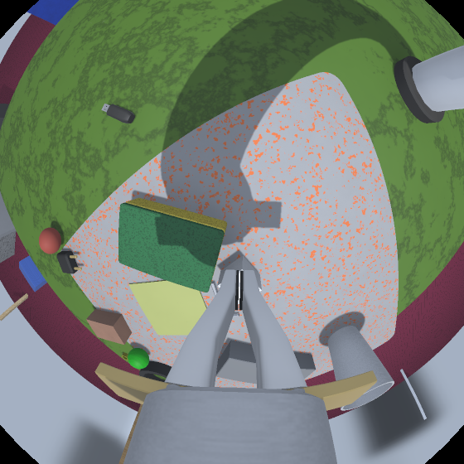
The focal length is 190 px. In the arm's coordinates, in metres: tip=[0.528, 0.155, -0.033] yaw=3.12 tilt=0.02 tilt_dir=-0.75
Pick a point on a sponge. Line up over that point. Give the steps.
Sponge: at (170, 243)
Spot straight below the gripper: (241, 246)
Gap right in the picture ≈ -0.059 m
Gap up in the picture ≈ 0.014 m
Picture right, in the arm's axes = (cos(yaw), sin(yaw)) = (cos(3.12), sin(3.12)) = (-1.000, 0.022)
Picture up, in the arm's axes = (-sin(yaw), cos(yaw)) = (-0.022, -1.000)
Move = gap right × picture right + gap up × picture up = -0.059 × (-1.000, 0.022) + 0.014 × (-0.022, -1.000) = (0.059, -0.015) m
Target = tip + move = (0.528, 0.155) + (0.059, -0.015) = (0.587, 0.140) m
Length of the move = √(0.059² + (-0.015)²) = 0.061 m
Lined up to begin with (within 0.02 m)? 0.061 ≥ 0.02, so no
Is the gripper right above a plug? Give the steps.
Plug: at (118, 113)
Spot straight below the gripper: (241, 246)
Gap right in the picture ≈ -0.121 m
Gap up in the picture ≈ 0.138 m
Picture right, in the arm's axes = (cos(yaw), sin(yaw)) = (cos(3.12), sin(3.12)) = (-1.000, 0.022)
Picture up, in the arm's axes = (-sin(yaw), cos(yaw)) = (-0.022, -1.000)
Move = gap right × picture right + gap up × picture up = -0.121 × (-1.000, 0.022) + 0.138 × (-0.022, -1.000) = (0.118, -0.141) m
Target = tip + move = (0.528, 0.155) + (0.118, -0.141) = (0.646, 0.014) m
Length of the move = √(0.118² + (-0.141)²) = 0.184 m
Lined up (within 0.02 m)? 0.184 ≥ 0.02, so no
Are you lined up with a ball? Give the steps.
Ball: at (138, 358)
Spot straight below the gripper: (241, 246)
Gap right in the picture ≈ -0.160 m
Gap up in the picture ≈ -0.199 m
Picture right, in the arm's axes = (cos(yaw), sin(yaw)) = (cos(3.12), sin(3.12)) = (-1.000, 0.022)
Picture up, in the arm's axes = (-sin(yaw), cos(yaw)) = (-0.022, -1.000)
Move = gap right × picture right + gap up × picture up = -0.160 × (-1.000, 0.022) + (-0.199) × (-0.022, -1.000) = (0.164, 0.195) m
Target = tip + move = (0.528, 0.155) + (0.164, 0.195) = (0.692, 0.350) m
Length of the move = √(0.164² + 0.195²) = 0.255 m
Lined up (within 0.02 m)? 0.255 ≥ 0.02, so no
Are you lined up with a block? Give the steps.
Block: at (244, 363)
Spot straight below the gripper: (241, 246)
Gap right in the picture ≈ 0.010 m
Gap up in the picture ≈ -0.155 m
Picture right, in the arm's axes = (cos(yaw), sin(yaw)) = (cos(3.12), sin(3.12)) = (-1.000, 0.022)
Picture up, in the arm's axes = (-sin(yaw), cos(yaw)) = (-0.022, -1.000)
Move = gap right × picture right + gap up × picture up = 0.010 × (-1.000, 0.022) + (-0.155) × (-0.022, -1.000) = (-0.007, 0.155) m
Target = tip + move = (0.528, 0.155) + (-0.007, 0.155) = (0.521, 0.310) m
Length of the move = √((-0.007)² + 0.155²) = 0.155 m
Lined up (within 0.02 m)? 0.155 ≥ 0.02, so no
